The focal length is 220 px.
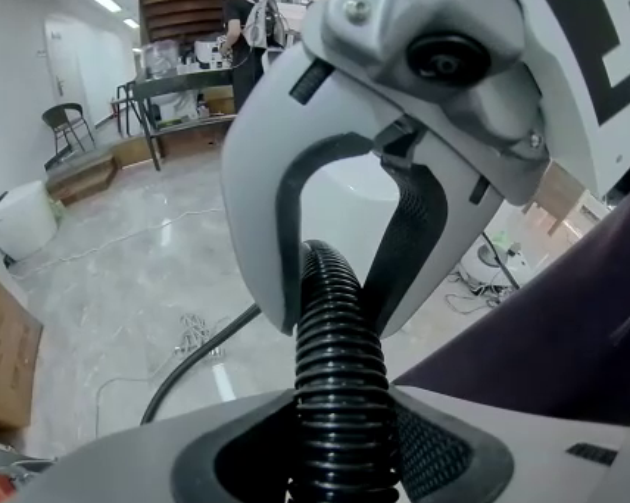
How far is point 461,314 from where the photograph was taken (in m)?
0.993

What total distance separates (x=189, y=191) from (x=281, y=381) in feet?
5.427

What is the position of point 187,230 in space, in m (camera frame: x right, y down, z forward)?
(-0.820, -0.151, 1.363)

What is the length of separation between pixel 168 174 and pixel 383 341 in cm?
236.0

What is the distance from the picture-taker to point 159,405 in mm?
630

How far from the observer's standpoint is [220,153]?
7.769 ft

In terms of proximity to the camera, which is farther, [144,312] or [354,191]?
[144,312]

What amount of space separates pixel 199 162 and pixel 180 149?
535 millimetres

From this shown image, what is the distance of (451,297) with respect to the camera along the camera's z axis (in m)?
1.068

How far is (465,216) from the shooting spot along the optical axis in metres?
0.092

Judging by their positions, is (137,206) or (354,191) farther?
(137,206)

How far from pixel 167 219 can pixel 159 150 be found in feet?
4.959

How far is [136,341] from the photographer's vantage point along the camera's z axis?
0.802 metres

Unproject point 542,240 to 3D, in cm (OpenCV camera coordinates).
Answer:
(228.7, -19.3, 161.5)

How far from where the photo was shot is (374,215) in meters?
0.655

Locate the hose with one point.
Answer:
(343,389)

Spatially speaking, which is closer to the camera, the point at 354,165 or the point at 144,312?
the point at 354,165

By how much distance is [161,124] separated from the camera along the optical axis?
2.095 m
